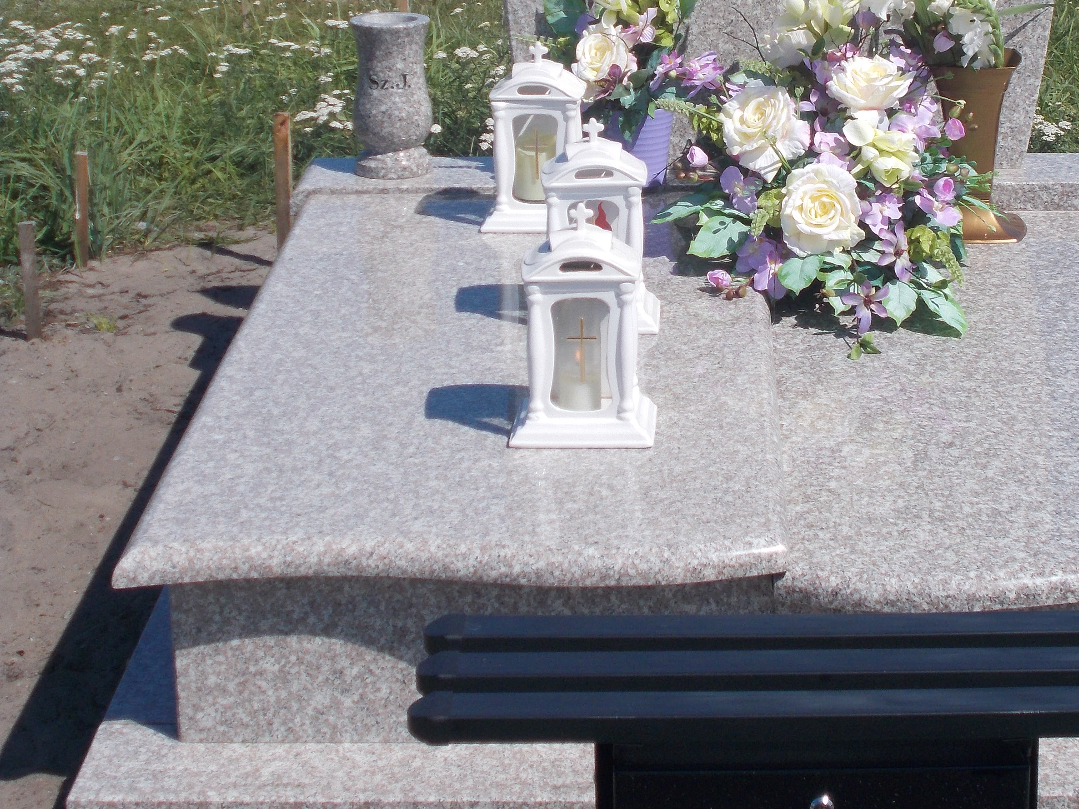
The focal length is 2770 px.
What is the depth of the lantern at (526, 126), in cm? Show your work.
Endpoints: (539, 43), (527, 231)
Actual size ≈ 32.4 cm
Size in the image = √((539 − 527)² + (231 − 43)²) = 188 px
Depth = focal length × actual size ÷ size in the image = 2770 × 32.4 ÷ 188 = 477.4 cm
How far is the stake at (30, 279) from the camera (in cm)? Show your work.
Endpoints: (24, 220), (34, 338)
Actual size ≈ 21.6 cm
Size in the image = √((34 − 24)² + (338 − 220)²) = 118 px
Depth = focal length × actual size ÷ size in the image = 2770 × 21.6 ÷ 118 = 507.1 cm
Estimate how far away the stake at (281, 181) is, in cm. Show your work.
Endpoints: (279, 111), (284, 245)
Actual size ≈ 27.7 cm
Size in the image = √((284 − 279)² + (245 − 111)²) = 134 px
Depth = focal length × actual size ÷ size in the image = 2770 × 27.7 ÷ 134 = 572.6 cm
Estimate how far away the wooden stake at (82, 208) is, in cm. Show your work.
Endpoints: (82, 149), (81, 267)
Actual size ≈ 22.0 cm
Size in the image = √((82 − 81)² + (267 − 149)²) = 118 px
Depth = focal length × actual size ÷ size in the image = 2770 × 22.0 ÷ 118 = 516.4 cm
